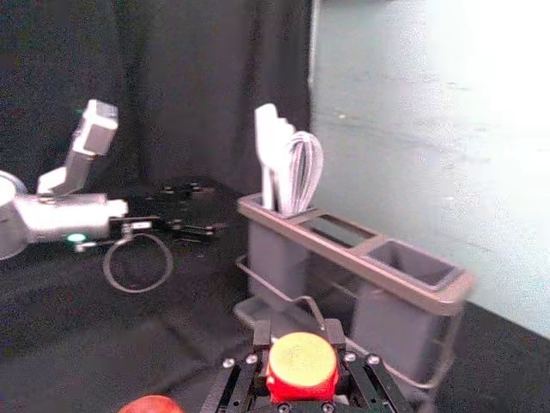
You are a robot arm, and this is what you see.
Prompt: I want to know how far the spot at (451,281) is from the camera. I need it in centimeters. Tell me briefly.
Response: The camera is separated from the spot at (451,281) by 25.0 cm.

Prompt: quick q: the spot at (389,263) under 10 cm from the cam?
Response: Nope

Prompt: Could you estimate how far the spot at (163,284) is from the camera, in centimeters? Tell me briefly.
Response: The distance between the lens and the spot at (163,284) is 49.7 cm.

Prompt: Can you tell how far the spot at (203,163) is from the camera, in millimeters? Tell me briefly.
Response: The depth of the spot at (203,163) is 956 mm.

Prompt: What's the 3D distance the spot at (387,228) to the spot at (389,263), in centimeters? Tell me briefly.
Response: The spot at (389,263) lies at a distance from the spot at (387,228) of about 63.4 cm.

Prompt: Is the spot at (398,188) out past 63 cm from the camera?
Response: Yep

